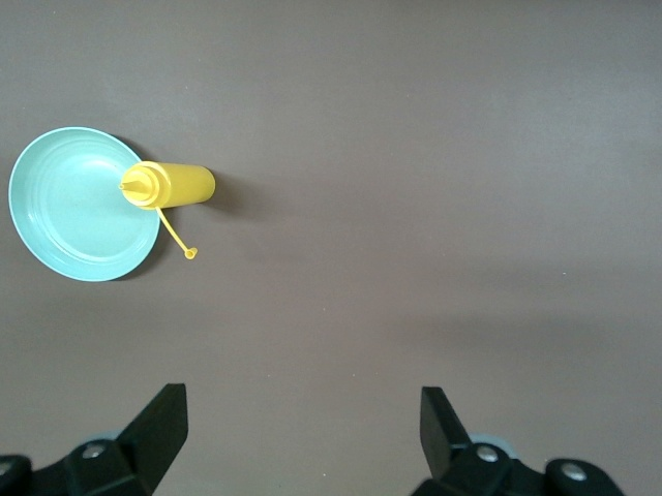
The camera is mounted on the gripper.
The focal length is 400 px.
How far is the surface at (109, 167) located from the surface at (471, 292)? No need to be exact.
About 50 centimeters
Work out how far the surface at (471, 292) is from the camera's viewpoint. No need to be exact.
About 53 centimeters
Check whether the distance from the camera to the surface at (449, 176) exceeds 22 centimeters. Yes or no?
Yes
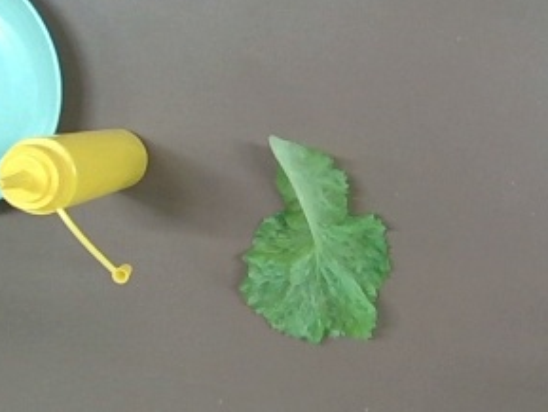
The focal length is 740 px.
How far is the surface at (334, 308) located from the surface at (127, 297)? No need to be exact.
About 17 centimeters
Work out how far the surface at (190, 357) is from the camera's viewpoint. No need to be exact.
About 62 centimeters
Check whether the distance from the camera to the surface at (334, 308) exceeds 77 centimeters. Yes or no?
No
